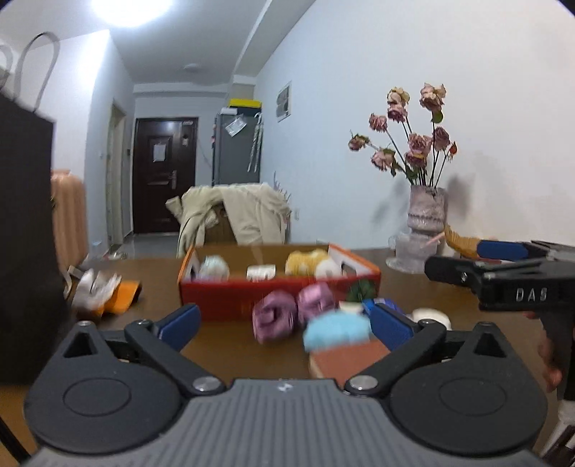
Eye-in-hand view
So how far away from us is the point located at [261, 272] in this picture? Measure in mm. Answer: 581 mm.
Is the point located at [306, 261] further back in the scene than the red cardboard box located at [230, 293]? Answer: Yes.
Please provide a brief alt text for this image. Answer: A black two-fingered gripper faces a surface with assorted fabric items and a reddish box.
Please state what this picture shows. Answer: The picture shows a black robotic gripper above a brown surface holding crumpled fabric items and an open reddish box, inside a white-walled room.
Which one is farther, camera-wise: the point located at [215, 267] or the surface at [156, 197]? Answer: The surface at [156, 197].
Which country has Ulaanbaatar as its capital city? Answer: Ulaanbaatar is the capital city of Mongolia.
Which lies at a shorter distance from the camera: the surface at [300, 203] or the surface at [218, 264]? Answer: The surface at [218, 264].
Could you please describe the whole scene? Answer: A black gripper occupies the foreground, with crumpled purple, light blue and other coloured items on a brown surface ahead of it. Behind them is an open reddish box with items inside, and a vase of pink flowers stands to the right. A dark door and white walls are visible in the background, and part of a person holding a camera appears at the right edge.
